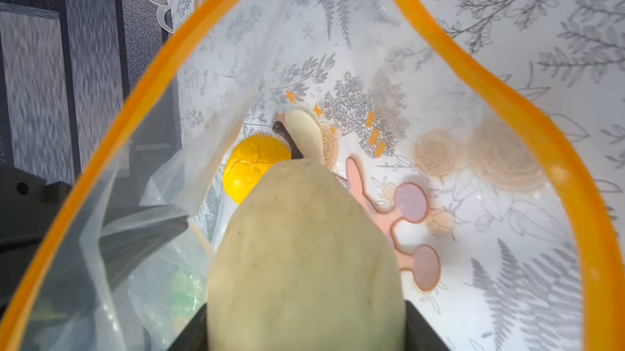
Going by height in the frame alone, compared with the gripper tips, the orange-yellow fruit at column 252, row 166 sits higher.
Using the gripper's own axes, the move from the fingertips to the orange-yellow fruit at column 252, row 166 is 45 mm left, 32 mm down and 155 mm forward.
